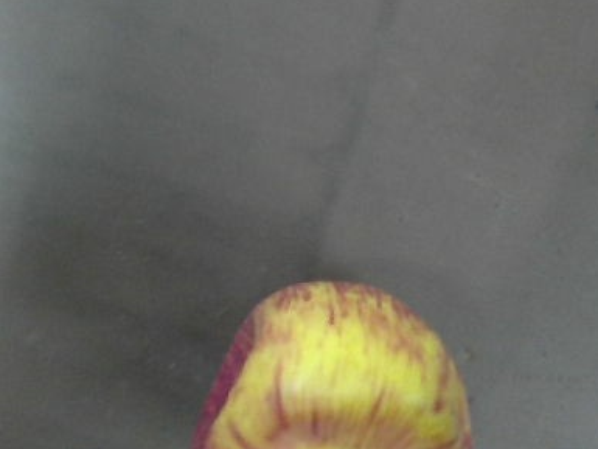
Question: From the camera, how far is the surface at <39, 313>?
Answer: 19.6 cm or so.

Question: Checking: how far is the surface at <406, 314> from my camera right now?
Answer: Roughly 15.7 cm.

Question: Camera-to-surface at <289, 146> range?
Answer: The camera is 19.0 cm from the surface at <289, 146>.

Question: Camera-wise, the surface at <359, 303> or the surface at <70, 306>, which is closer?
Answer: It looks like the surface at <359, 303> is nearer.

